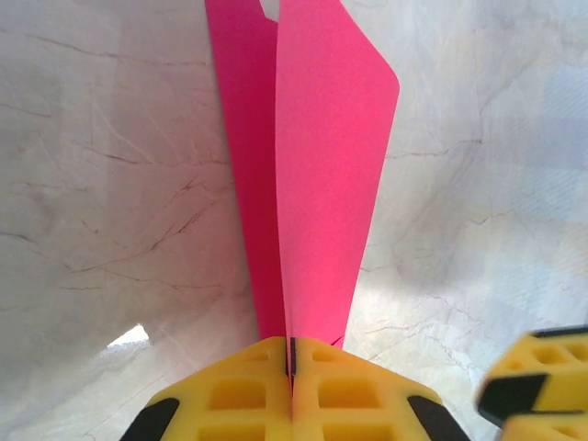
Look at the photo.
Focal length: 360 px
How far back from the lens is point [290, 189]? Close to 4.8 in.
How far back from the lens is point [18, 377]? Close to 3.3 in.
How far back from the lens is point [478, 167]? Close to 8.1 in.
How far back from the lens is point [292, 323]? Close to 5.3 in.
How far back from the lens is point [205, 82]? Close to 3.8 in.
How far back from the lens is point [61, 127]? Close to 3.1 in.
